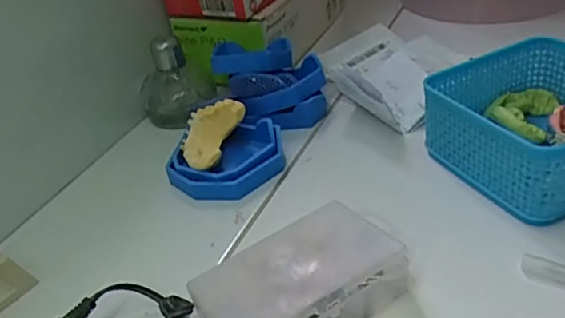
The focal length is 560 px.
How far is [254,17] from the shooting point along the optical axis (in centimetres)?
55.1

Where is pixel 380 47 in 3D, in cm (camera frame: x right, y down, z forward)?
(10.1, -11.6, 57.8)

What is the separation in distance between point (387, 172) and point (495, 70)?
0.126 m

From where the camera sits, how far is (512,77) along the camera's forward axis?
475mm

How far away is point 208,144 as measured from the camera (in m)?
0.479

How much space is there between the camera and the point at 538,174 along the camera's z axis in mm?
352

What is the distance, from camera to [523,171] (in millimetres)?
358

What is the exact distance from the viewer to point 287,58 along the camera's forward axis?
0.536 m

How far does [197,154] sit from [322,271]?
176 millimetres

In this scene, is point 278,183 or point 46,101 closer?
point 278,183

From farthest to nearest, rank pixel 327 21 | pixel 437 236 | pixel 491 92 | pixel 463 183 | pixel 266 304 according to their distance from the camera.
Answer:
pixel 327 21 → pixel 491 92 → pixel 463 183 → pixel 437 236 → pixel 266 304

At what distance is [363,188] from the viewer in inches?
16.96

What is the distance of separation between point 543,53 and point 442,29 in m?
0.227

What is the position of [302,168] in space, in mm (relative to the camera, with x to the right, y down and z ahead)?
(17, 8, 464)

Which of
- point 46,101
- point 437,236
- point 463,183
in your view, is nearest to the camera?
point 437,236

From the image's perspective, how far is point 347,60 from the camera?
57.1 cm

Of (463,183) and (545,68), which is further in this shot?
(545,68)

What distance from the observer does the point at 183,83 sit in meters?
0.566

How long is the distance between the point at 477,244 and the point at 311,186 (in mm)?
133

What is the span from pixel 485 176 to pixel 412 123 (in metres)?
0.108

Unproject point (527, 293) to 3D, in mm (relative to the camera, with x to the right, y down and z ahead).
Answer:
(147, 81, 334)

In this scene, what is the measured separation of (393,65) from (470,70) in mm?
91

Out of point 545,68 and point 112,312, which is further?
point 545,68
